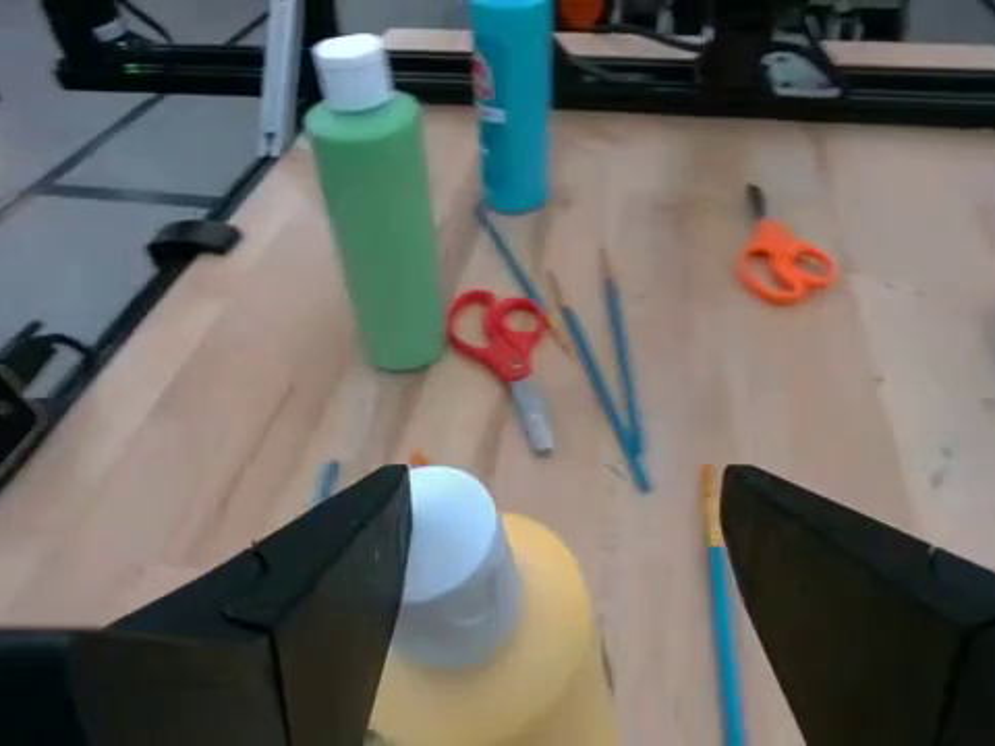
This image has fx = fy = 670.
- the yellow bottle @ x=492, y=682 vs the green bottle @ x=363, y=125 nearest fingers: yellow bottle
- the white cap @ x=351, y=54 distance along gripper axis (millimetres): 194
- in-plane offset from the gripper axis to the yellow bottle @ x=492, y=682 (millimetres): left 12 and down 47
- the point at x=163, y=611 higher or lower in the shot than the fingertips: lower
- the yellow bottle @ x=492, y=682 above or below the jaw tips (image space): below
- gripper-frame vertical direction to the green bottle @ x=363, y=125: up
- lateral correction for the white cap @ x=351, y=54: left
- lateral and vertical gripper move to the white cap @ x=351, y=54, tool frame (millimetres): left 69 and up 82
